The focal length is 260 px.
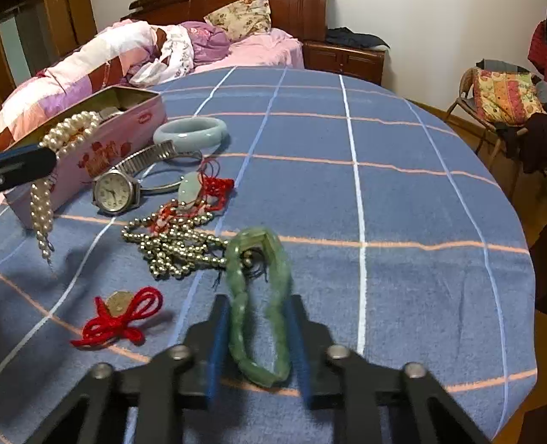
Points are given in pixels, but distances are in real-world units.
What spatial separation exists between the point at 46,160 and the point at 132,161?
98 millimetres

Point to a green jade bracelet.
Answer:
(239, 321)

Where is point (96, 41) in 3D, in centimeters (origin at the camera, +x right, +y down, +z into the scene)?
(-68.8, -75.1, 68.3)

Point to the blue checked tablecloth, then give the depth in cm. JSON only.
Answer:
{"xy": [390, 201], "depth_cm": 17.6}

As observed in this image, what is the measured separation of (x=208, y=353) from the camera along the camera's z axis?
74mm

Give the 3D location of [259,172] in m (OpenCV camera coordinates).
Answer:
(-0.011, -0.040, 0.206)

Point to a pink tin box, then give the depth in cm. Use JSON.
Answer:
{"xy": [113, 146], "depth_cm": 21.7}

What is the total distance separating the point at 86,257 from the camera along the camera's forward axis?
150mm

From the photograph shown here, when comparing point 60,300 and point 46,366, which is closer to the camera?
point 46,366

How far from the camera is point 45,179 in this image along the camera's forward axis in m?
0.112

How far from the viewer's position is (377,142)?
0.770 feet

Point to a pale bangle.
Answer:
(186, 144)

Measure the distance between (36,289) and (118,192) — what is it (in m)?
0.101

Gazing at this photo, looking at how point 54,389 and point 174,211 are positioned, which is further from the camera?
point 174,211

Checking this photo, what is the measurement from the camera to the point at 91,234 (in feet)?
0.544

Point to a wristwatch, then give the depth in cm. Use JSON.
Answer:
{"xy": [115, 193], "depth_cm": 17.8}

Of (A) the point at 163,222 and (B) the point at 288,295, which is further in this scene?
(A) the point at 163,222

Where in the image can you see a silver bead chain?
(173, 244)

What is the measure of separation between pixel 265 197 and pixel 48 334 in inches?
6.95

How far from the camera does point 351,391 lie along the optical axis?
57 mm

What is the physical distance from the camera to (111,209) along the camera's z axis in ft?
0.585

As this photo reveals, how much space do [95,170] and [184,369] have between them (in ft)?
0.749

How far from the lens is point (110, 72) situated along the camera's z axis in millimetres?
772
